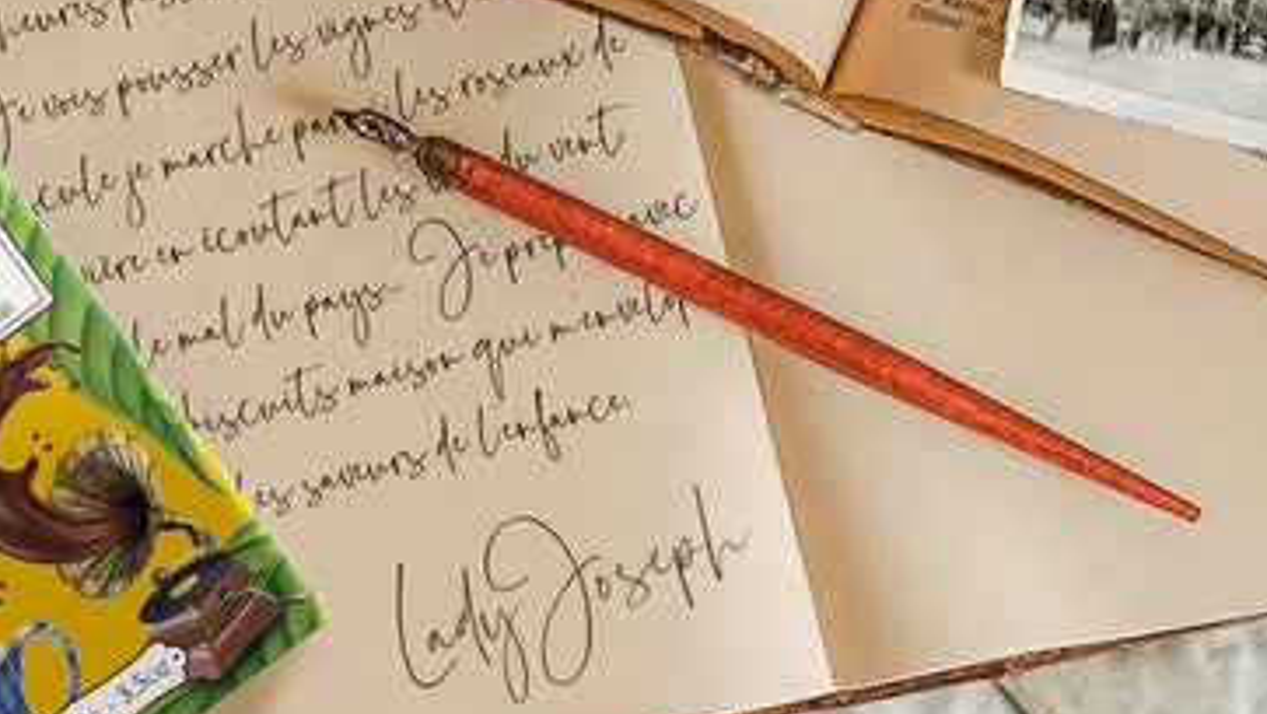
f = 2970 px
### how wide the orange wooden pen at (x=750, y=302) is? Tell me briefly.
Somewhere near 0.8 centimetres.

### How long is it, the orange wooden pen at (x=750, y=302)? Tell me briefly.
Approximately 17.8 centimetres.

### Find the depth of the orange wooden pen at (x=750, y=302). Tell me briefly.
Close to 55.9 centimetres.

